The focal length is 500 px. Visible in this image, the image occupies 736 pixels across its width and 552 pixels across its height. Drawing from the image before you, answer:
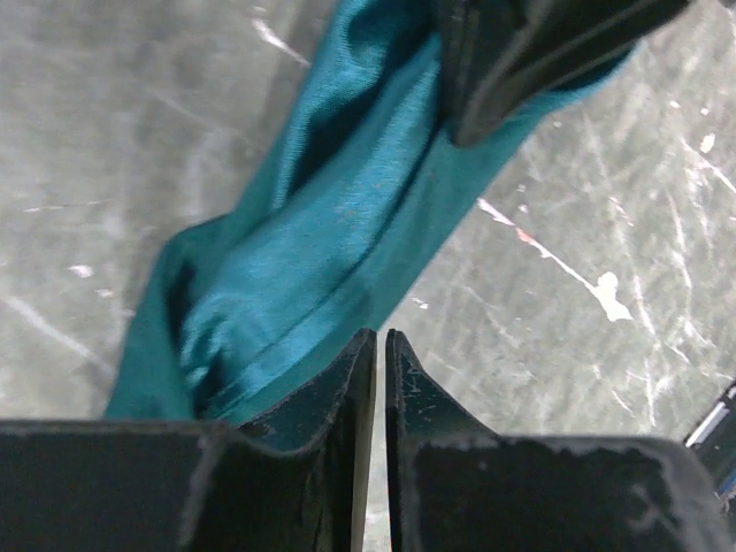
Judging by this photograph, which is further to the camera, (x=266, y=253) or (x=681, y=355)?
(x=681, y=355)

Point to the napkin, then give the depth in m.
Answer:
[342, 231], 0.169 m

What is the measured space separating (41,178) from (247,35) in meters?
0.079

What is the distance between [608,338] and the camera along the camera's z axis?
0.245 meters

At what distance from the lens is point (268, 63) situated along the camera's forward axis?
0.544ft

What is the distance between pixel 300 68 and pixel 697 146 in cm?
18.1

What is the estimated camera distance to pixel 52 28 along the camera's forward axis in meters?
0.150

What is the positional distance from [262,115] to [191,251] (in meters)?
0.053

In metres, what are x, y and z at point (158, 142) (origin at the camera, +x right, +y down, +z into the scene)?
(-0.068, -0.044, 0.166)

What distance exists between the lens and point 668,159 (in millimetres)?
215

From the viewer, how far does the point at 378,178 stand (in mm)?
164

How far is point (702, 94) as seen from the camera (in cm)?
20.8

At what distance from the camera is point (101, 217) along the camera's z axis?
0.171 meters

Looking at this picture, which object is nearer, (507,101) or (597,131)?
(507,101)

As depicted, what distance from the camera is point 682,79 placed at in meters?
0.203

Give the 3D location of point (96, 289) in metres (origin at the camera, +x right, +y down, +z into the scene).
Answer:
(-0.094, 0.005, 0.178)

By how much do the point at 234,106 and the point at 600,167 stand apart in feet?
0.496

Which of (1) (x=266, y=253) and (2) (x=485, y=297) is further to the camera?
(2) (x=485, y=297)
